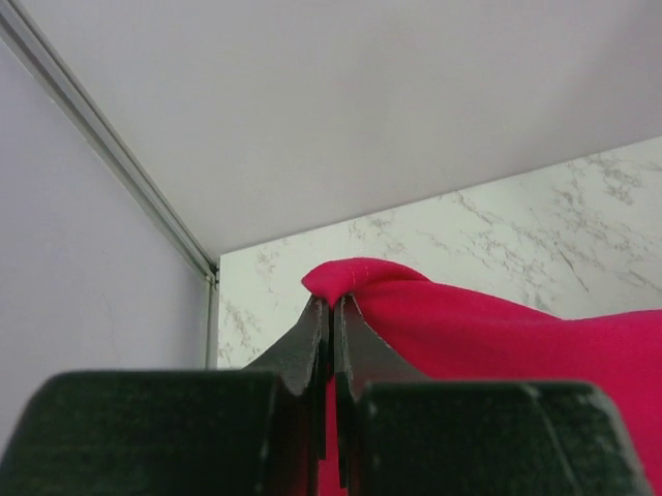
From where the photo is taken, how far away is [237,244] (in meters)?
0.80

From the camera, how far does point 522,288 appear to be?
625mm

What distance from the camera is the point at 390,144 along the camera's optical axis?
2.229 ft

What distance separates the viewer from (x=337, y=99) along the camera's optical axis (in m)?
0.60

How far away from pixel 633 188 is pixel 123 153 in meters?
0.84

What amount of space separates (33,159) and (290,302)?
0.41 metres

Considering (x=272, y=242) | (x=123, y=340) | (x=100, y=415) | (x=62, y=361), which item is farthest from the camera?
(x=272, y=242)

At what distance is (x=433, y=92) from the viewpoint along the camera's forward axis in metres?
0.62

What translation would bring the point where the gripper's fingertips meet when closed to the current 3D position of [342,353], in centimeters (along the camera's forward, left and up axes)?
(-5.9, -0.3, -0.5)

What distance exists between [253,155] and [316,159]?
102 mm

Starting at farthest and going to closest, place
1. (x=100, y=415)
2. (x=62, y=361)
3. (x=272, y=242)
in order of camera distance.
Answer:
1. (x=272, y=242)
2. (x=62, y=361)
3. (x=100, y=415)

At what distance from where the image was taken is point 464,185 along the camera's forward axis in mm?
779

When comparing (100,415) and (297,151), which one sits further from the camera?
(297,151)

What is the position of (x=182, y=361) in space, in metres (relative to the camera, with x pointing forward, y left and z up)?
(0.657, 0.251, -0.182)

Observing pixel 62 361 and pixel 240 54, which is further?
pixel 240 54

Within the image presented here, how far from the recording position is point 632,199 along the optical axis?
682mm

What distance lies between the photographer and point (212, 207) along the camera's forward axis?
0.72 metres

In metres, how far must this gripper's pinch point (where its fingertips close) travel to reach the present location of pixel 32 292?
0.40

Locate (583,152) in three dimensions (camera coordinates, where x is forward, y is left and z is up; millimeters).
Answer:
(762, -469, 185)

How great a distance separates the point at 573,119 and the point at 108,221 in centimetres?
76.6

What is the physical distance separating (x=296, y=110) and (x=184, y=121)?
0.16 meters

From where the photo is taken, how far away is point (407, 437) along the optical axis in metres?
0.03

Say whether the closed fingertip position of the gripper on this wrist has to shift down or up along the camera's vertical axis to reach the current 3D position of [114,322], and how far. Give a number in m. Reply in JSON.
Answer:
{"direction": "down", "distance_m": 0.076}

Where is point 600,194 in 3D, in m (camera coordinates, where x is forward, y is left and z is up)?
(0.702, -0.461, 0.096)

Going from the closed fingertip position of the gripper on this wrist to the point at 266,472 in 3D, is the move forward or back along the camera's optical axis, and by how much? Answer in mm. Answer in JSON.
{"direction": "back", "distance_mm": 114}

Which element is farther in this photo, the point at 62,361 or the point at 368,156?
the point at 368,156

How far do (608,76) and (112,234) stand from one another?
0.80 meters
